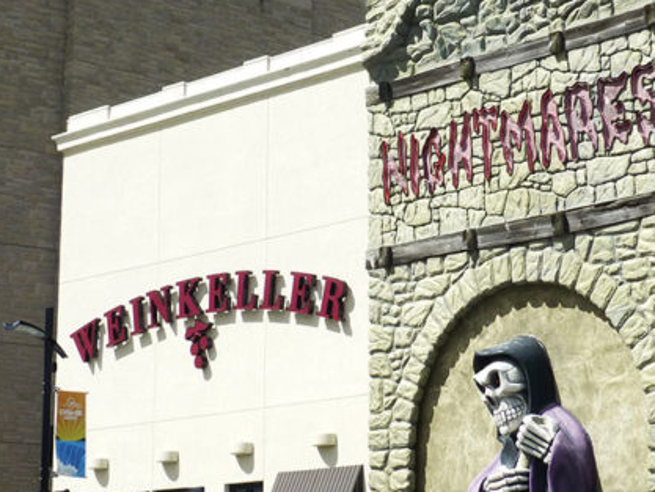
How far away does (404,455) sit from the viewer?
3077cm

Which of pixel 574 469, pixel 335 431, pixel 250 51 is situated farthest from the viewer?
pixel 250 51

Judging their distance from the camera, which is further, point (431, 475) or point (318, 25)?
point (318, 25)

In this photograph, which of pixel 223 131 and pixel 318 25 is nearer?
pixel 223 131

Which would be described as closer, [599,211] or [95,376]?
[599,211]

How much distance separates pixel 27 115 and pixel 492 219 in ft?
72.1

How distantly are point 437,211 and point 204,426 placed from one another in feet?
25.4

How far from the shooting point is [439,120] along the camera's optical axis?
31.1 meters

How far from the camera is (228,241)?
3598 cm

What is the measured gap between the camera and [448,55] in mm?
31178

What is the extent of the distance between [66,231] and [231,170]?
5.75 metres

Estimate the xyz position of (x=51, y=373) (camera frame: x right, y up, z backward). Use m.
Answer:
(-5.28, -2.43, -34.76)

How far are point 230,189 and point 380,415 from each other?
682 centimetres

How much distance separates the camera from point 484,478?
29.1 m

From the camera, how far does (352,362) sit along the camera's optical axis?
1293 inches

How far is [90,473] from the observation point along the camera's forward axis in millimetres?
38456

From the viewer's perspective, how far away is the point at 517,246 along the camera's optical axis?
96.1ft

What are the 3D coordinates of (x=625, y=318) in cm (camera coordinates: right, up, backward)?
(455, -110, -2731)

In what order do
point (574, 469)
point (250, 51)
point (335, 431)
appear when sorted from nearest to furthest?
1. point (574, 469)
2. point (335, 431)
3. point (250, 51)

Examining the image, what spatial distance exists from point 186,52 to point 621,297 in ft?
85.8

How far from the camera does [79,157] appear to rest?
40.5 metres

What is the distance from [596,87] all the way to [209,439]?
11.7 meters

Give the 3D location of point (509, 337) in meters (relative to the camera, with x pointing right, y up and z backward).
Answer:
(2.98, -1.49, -29.43)
